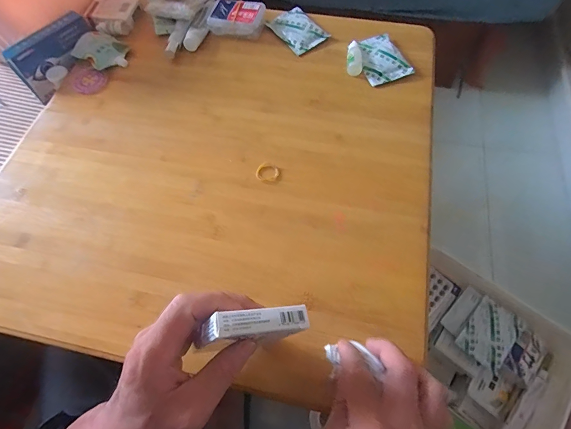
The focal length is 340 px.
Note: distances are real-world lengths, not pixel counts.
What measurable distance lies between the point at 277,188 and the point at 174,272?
16.0cm

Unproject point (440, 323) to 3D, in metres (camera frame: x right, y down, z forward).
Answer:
(0.246, 0.173, 0.530)

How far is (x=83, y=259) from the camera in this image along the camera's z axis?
394mm

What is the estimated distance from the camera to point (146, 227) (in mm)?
411

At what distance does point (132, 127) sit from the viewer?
48.1cm

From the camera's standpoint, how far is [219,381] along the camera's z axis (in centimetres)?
25.6

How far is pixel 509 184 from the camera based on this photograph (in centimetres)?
115.4

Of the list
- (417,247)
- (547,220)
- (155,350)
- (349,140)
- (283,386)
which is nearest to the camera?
(155,350)

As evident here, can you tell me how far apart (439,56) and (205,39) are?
0.984 meters

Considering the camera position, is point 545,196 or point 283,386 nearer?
point 283,386

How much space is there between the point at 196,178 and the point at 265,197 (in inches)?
3.82

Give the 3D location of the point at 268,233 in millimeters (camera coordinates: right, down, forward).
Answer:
(-21, 22, 398)

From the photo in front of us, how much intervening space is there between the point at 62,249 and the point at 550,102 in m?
1.458

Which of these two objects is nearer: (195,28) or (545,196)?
(195,28)

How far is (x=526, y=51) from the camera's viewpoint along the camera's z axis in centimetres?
119.7

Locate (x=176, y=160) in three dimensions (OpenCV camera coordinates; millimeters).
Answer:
(-149, -74, 460)

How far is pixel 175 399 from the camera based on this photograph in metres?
0.239

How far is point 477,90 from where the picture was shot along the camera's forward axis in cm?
123.1

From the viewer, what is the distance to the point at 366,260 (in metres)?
0.378

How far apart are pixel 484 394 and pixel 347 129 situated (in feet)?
1.478

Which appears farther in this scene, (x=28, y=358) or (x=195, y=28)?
(x=195, y=28)

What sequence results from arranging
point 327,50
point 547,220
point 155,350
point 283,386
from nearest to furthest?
point 155,350
point 283,386
point 327,50
point 547,220

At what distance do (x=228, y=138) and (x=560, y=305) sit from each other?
102.7 cm
